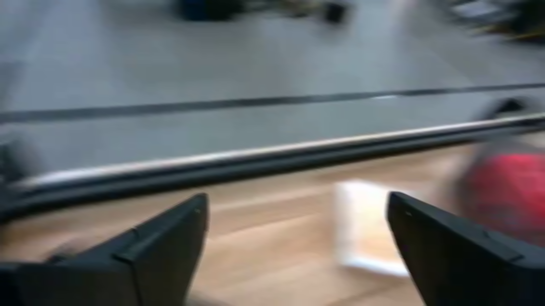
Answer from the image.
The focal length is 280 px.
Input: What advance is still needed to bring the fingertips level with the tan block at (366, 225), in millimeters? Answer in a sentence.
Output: Only counting the approach direction, the tan block at (366, 225) is forward of the fingertip plane by 135mm.
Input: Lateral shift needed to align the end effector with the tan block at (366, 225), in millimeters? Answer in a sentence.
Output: The sideways correction needed to align the end effector with the tan block at (366, 225) is 79mm right.
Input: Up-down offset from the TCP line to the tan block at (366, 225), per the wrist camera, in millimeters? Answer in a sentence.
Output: Relative to where the jaws point in the wrist view, the tan block at (366, 225) is 102mm down.
